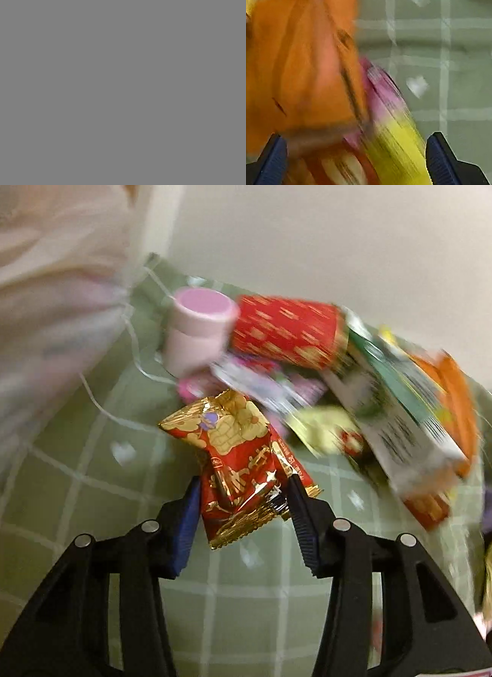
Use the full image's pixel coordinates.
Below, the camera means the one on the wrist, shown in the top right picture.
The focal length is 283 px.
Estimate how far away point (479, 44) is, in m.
0.223
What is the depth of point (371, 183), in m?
0.187
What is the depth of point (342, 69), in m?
0.184
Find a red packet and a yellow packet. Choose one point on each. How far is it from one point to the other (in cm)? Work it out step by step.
Red packet: pixel (330, 184), depth ≈ 18.4 cm
Yellow packet: pixel (398, 159), depth ≈ 19.6 cm
Offset across the image ≈ 5.1 cm
Depth offset = 19.6 - 18.4 = 1.2 cm
Straight-line distance = √(offset across the image² + depth offset²) = √(5.1² + 1.2²) = 5.2 cm
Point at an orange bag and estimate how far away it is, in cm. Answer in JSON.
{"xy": [306, 62], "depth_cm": 18.6}
